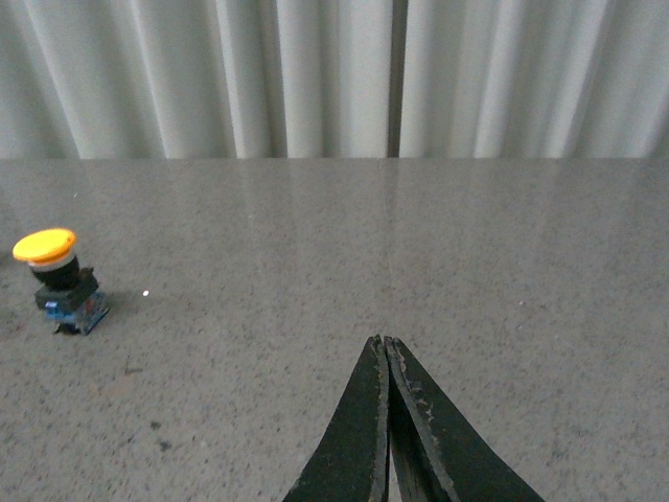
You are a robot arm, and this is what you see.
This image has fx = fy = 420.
I need to know which is nearer the camera, the spot at 320,146 or the yellow button. From the camera's viewpoint, the closer of the spot at 320,146 and the yellow button is the yellow button.
